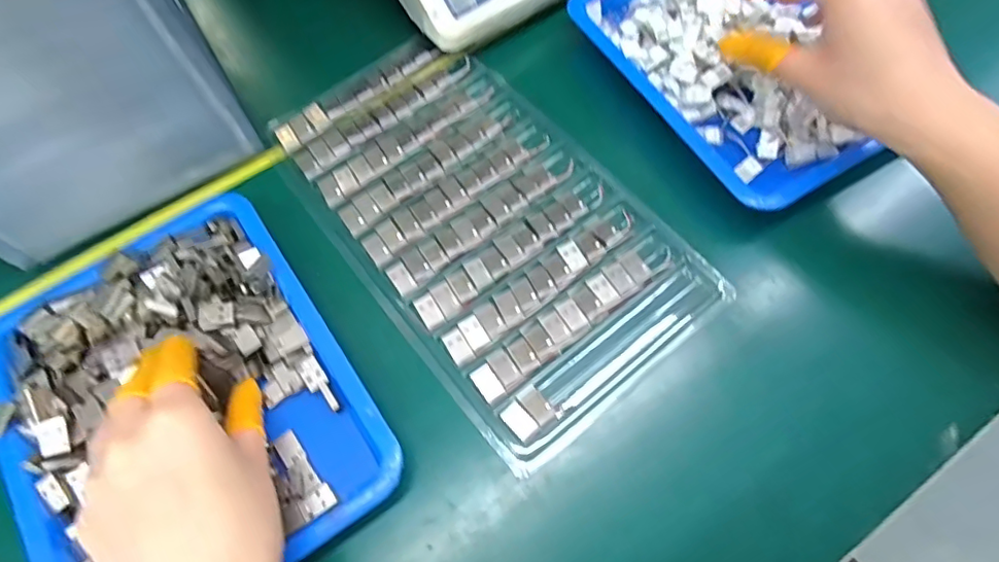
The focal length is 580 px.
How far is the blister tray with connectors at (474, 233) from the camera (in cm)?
36.6
